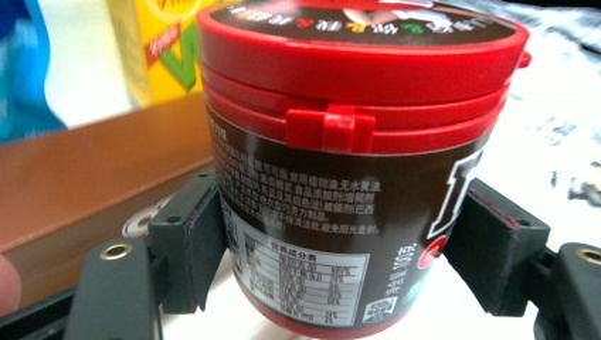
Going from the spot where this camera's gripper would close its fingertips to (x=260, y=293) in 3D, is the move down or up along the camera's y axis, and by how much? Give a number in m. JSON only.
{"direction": "down", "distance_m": 0.023}

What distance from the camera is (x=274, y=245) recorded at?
6.4 centimetres

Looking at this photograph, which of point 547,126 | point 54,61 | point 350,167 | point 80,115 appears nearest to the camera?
point 350,167

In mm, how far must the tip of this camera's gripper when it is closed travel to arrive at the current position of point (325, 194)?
60

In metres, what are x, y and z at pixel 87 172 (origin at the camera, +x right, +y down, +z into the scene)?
(-0.080, 0.001, 0.115)

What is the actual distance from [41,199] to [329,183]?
104 mm

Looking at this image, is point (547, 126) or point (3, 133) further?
point (547, 126)

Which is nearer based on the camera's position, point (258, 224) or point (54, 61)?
point (258, 224)

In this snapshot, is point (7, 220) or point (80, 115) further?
point (80, 115)

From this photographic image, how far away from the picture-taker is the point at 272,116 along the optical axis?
5.0 cm

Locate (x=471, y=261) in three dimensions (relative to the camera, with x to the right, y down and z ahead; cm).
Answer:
(4.4, 2.3, 7.8)

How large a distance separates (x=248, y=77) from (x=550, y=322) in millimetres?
75

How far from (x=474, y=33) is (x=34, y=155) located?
0.485 feet

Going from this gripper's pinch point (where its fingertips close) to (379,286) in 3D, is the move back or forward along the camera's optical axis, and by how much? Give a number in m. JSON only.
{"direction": "back", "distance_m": 0.046}

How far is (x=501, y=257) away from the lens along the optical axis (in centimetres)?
6.9

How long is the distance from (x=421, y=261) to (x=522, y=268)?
0.02 m

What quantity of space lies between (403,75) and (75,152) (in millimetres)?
130

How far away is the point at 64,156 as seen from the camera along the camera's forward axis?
11.9cm

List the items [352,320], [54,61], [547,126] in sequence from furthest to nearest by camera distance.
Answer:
[547,126], [54,61], [352,320]

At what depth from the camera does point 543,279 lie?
63 mm

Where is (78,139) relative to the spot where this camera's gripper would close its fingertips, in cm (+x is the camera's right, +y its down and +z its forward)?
(-10.2, -2.0, 1.4)

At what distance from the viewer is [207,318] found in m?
0.13

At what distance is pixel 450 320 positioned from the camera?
0.479 ft

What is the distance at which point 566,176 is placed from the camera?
0.24 meters

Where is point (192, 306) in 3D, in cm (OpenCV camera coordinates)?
(-2.5, 3.1, 6.9)

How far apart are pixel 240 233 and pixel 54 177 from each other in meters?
0.09

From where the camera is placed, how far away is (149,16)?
0.16 m
